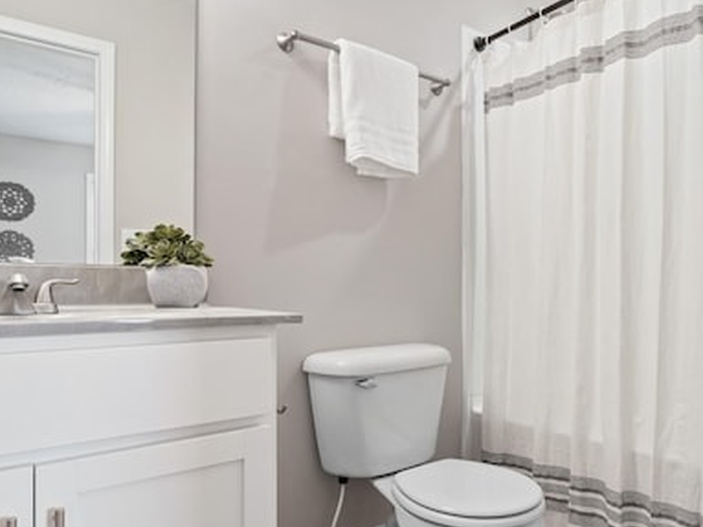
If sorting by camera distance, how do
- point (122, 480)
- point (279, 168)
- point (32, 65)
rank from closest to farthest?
point (122, 480) < point (32, 65) < point (279, 168)

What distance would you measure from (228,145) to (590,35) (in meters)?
1.17

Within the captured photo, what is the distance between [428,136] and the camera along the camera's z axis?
2.10 metres

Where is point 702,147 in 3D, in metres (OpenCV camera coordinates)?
(0.95, -0.31, 1.47)

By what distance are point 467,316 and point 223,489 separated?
1278 millimetres

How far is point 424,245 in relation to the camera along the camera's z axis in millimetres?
2074

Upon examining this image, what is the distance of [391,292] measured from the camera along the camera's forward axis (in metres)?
1.98

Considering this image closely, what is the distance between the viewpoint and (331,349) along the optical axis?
181 centimetres

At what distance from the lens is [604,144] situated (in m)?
1.70

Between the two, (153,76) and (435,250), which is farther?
(435,250)

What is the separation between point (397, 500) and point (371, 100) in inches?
47.0

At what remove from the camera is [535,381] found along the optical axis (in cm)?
189

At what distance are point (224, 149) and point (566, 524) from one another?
1.59 meters

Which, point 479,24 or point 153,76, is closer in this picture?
point 153,76

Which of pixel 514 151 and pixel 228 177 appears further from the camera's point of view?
pixel 514 151

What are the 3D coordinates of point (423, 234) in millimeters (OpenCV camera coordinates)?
(268, -104, 2071)

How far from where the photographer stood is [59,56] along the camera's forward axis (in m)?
1.51

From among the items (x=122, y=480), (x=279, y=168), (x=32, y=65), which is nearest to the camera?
(x=122, y=480)

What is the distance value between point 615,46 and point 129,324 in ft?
5.09

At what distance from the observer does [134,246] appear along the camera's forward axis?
1.49 metres

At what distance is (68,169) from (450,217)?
126 centimetres

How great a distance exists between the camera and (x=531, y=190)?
1.98 metres

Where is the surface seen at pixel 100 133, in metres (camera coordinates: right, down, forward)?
(-0.63, -0.33, 1.55)
